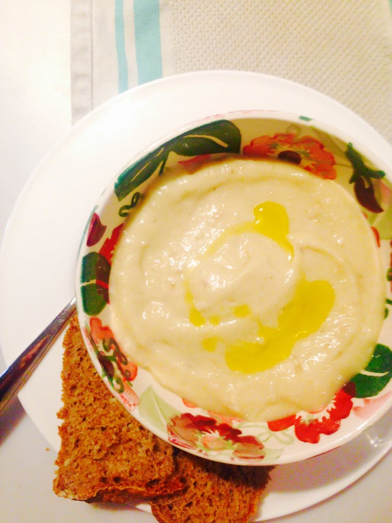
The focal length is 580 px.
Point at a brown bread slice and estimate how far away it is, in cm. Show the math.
Position in the image: (104, 439)
Edges: (65, 333), (133, 497)
Size in the image = √((133 − 65)² + (497 − 333)²) = 178 px
Real size ≈ 8.7 cm
Depth = focal length × real size ÷ size in the image = 580 × 8.7 ÷ 178 = 28.3 cm
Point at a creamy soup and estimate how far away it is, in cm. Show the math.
Position in the image: (247, 287)
Edges: (118, 250), (379, 325)
Size in the image = √((379 − 118)² + (325 − 250)²) = 272 px
Real size ≈ 12.3 cm
Depth = focal length × real size ÷ size in the image = 580 × 12.3 ÷ 272 = 26.2 cm
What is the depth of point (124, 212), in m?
0.250
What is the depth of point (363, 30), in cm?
31.7
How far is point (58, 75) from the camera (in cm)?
32.7
